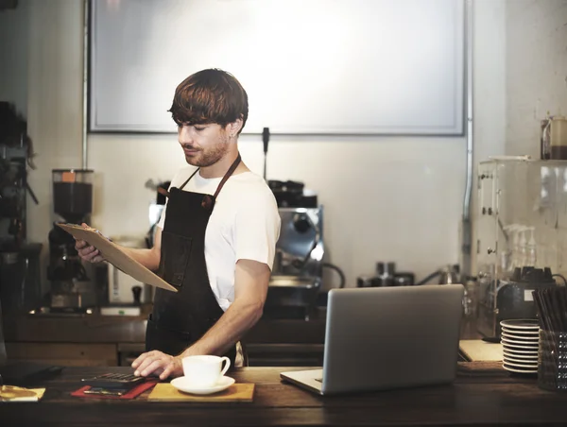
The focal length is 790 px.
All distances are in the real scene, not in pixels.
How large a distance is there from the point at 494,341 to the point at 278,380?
152cm

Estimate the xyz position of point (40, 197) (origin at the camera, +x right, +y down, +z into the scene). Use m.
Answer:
(-1.33, -0.09, 4.32)

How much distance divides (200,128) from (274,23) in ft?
5.32

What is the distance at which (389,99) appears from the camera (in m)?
4.37

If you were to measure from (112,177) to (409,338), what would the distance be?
2691mm

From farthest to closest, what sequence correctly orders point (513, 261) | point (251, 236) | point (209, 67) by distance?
point (209, 67) → point (513, 261) → point (251, 236)

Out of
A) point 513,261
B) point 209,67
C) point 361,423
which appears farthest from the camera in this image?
point 209,67

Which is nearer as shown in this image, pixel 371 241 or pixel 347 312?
pixel 347 312

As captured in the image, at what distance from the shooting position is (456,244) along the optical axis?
4.44m

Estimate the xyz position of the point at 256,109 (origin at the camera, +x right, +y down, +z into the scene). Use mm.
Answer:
(-148, -572, 4336)

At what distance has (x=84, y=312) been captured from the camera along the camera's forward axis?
3904 mm

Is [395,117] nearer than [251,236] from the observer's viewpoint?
No

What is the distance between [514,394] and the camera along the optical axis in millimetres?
2029

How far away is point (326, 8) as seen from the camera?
4.34 m

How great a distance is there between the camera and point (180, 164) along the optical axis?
14.2 ft

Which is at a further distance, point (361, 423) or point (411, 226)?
point (411, 226)

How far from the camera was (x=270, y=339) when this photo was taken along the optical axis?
3.86 meters

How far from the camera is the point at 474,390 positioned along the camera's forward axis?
6.77ft

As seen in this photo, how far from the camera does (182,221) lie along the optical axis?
2.77m

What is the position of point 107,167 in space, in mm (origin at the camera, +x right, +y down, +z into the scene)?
(-970, -252, 4355)

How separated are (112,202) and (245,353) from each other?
5.18ft

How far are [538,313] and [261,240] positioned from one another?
2.91 feet

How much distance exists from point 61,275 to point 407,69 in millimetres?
2156
